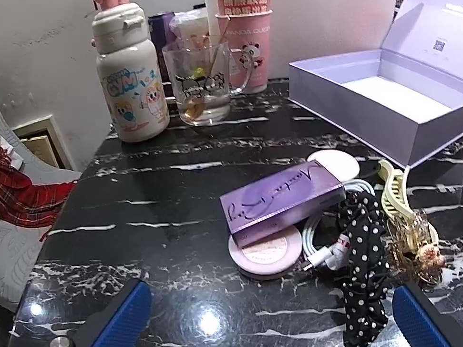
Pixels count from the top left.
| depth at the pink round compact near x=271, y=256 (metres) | 0.208 |
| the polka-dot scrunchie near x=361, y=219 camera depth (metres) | 0.182 |
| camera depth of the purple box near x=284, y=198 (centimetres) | 21.8 |
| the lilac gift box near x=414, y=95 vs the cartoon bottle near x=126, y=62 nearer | cartoon bottle |
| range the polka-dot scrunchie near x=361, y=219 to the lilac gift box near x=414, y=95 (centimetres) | 37.3 |
